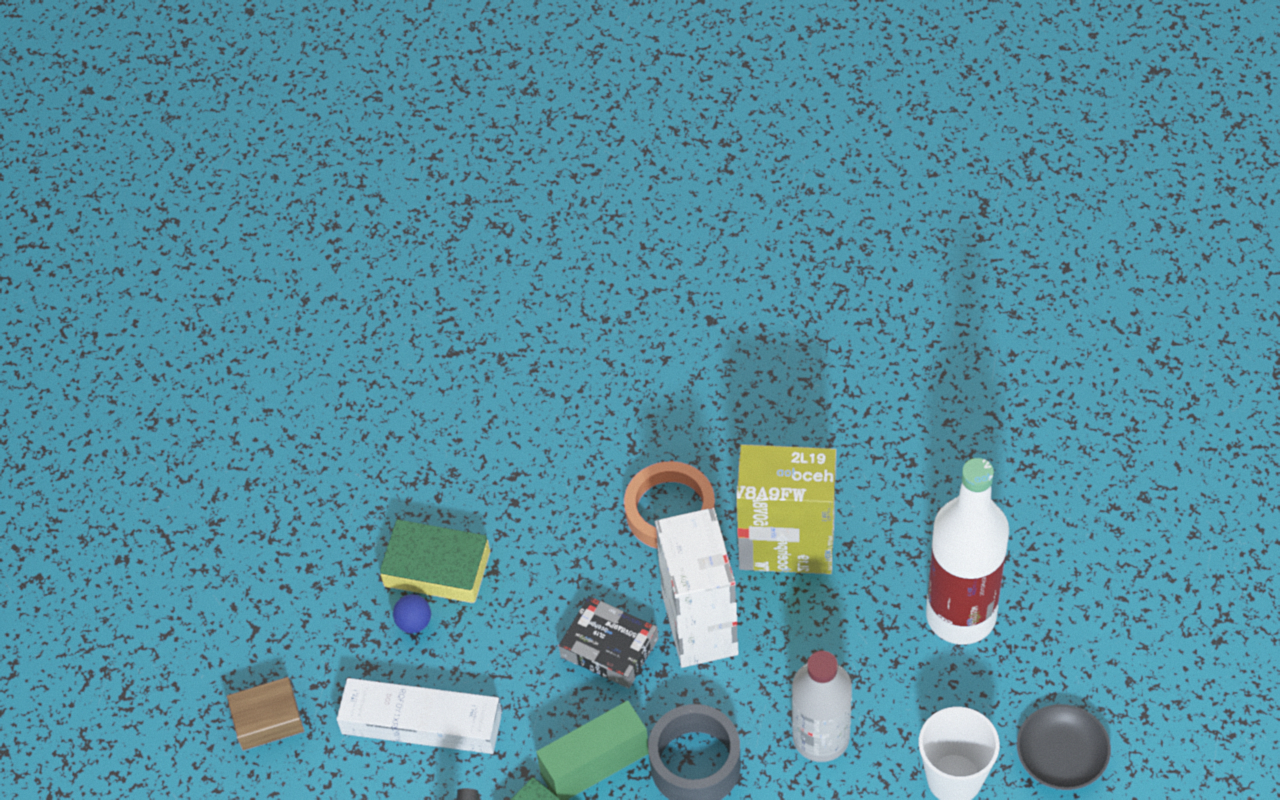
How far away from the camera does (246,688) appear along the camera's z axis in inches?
108.97

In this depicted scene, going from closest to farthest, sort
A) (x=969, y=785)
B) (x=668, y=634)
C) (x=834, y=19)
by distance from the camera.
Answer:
(x=969, y=785) → (x=668, y=634) → (x=834, y=19)

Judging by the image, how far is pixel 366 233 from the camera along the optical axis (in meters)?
3.088

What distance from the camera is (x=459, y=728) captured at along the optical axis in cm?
268.8

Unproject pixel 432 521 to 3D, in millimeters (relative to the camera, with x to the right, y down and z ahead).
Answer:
(-233, 137, 2868)

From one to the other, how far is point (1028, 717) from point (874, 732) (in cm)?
16.2

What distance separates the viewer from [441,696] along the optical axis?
8.889ft

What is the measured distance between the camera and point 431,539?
110.86 inches

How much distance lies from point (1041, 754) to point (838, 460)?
41.7cm

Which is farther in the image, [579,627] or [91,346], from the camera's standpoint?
[91,346]

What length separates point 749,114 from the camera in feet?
10.353

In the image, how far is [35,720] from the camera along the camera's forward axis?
9.056 ft

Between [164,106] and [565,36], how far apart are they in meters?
0.513

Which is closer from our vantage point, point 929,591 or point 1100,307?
point 929,591

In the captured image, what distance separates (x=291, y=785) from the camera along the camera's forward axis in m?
2.704

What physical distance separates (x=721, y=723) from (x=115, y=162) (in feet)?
3.586

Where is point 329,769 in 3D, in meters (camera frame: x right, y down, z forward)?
(-0.330, 0.393, 2.712)
